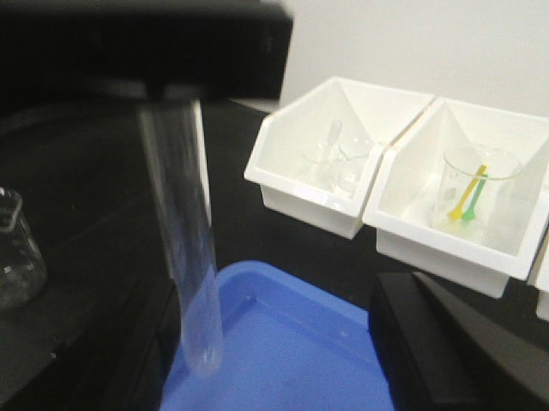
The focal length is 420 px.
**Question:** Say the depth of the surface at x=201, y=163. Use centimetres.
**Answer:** About 13.7 centimetres.

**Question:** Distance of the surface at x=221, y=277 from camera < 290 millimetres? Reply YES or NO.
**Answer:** NO.

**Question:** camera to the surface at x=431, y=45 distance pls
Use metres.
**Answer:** About 0.608 metres.

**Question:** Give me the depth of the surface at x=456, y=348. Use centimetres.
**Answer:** About 8.7 centimetres.

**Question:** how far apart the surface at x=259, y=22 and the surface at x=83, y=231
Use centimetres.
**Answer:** About 51.5 centimetres.

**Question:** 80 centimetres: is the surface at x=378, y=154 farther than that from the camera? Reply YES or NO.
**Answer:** NO.

